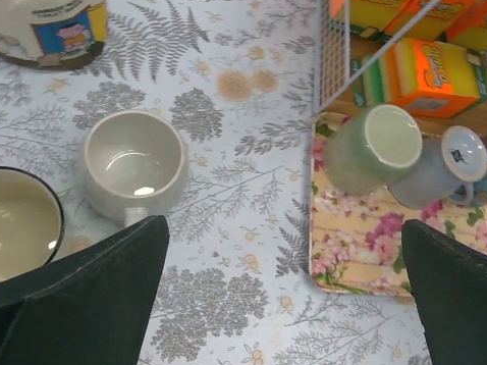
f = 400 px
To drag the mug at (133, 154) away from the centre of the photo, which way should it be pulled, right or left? left
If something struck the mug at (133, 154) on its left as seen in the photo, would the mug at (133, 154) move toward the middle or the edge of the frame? the middle
